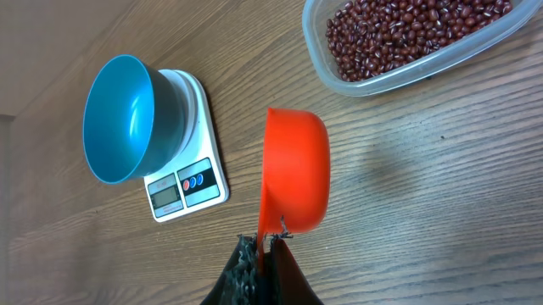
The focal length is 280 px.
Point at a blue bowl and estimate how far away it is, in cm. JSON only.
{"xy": [134, 117], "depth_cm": 42.5}
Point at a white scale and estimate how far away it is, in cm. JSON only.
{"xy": [185, 187], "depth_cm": 39.5}
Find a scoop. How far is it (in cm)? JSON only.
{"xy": [294, 194], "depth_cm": 10.3}
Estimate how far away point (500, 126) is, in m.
0.226
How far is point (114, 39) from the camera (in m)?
0.575
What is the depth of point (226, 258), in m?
0.368
